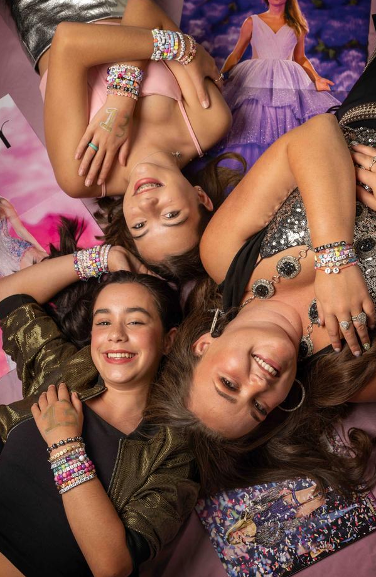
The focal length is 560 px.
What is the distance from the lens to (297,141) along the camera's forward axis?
74.0 inches

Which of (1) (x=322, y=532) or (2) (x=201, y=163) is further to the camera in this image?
(2) (x=201, y=163)

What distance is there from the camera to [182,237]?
2.25 meters

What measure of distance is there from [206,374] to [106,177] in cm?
106

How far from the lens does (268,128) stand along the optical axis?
9.07ft

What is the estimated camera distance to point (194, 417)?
1899 millimetres

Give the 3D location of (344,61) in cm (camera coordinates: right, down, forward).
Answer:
(79, -114, 282)

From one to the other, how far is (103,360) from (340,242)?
0.93m

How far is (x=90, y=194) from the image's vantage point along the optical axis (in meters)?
2.52

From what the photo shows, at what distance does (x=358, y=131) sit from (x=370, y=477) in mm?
1353

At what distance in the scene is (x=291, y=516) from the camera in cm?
221

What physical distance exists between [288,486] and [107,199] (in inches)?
59.6

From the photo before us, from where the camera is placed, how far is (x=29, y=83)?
9.64 feet

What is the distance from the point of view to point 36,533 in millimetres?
1887

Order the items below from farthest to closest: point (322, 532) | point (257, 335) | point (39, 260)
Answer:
point (39, 260)
point (322, 532)
point (257, 335)

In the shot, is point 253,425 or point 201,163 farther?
point 201,163

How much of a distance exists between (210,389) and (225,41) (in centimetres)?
194

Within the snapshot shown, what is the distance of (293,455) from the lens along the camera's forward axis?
222 centimetres

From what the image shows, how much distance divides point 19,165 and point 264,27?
1419 mm

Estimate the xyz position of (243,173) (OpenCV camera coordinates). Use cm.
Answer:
(27, -56, 272)

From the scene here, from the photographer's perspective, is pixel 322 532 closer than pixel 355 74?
Yes

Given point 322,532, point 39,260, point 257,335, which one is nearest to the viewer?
point 257,335

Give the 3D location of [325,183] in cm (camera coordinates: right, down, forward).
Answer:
(44, -33, 178)
